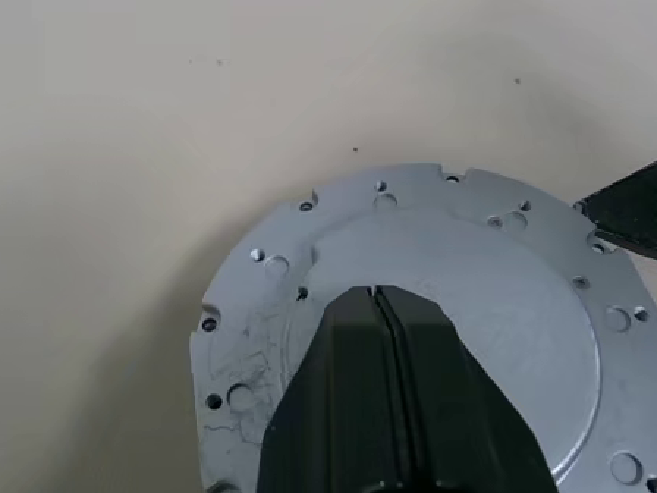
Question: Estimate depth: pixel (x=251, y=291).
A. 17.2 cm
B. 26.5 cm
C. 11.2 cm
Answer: C.

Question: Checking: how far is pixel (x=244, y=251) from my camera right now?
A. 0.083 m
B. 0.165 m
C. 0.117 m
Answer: C.

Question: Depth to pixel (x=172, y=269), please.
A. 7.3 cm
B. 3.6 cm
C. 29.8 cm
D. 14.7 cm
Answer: D.

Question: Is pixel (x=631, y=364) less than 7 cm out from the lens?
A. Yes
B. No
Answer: B.

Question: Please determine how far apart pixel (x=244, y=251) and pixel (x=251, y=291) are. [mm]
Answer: 10 mm.

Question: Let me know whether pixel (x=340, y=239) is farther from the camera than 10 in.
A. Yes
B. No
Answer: B.

